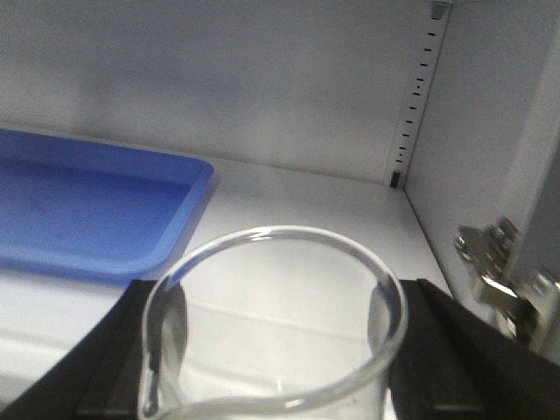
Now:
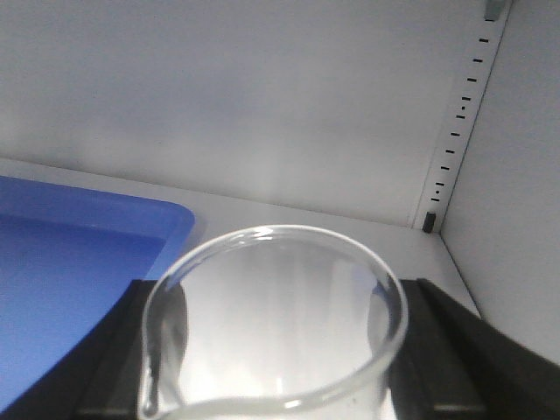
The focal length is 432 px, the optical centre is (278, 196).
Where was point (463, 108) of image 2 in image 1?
[418, 87]
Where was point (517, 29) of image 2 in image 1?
[453, 25]
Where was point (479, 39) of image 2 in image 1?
[428, 33]
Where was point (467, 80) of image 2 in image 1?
[420, 65]
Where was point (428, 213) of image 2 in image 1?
[394, 172]
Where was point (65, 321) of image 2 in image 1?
[129, 228]
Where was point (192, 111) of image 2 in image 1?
[206, 92]
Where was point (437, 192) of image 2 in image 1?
[400, 155]
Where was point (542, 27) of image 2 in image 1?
[466, 23]
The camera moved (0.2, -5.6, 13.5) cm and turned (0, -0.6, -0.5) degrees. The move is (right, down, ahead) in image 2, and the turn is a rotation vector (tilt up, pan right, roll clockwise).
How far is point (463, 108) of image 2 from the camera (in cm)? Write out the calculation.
Same point in image 1: (418, 87)
Lens distortion: small
With the camera's turn undone = (418, 87) rotated by (0, 0.6, 0.5) degrees = (424, 88)
Parallax in x = 424 - 463 = -39 px
Pixels from centre = 424 - 278 = 146 px
Depth = (focal length * move right - pixels from centre * move ahead) / parallax = (432 * 0.2 - 146 * 13.5) / (-39) = (86.4 - 1971) / (-39) = -1884.6 / (-39) = 48.3 cm
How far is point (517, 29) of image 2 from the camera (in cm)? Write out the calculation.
Same point in image 1: (453, 25)
Lens distortion: small
With the camera's turn undone = (453, 25) rotated by (0, 0.6, 0.5) degrees = (460, 26)
Parallax in x = 460 - 517 = -57 px
Pixels from centre = 460 - 278 = 182 px
Depth = (focal length * move right - pixels from centre * move ahead) / parallax = (432 * 0.2 - 182 * 13.5) / (-57) = (86.4 - 2457) / (-57) = -2370.6 / (-57) = 41.6 cm
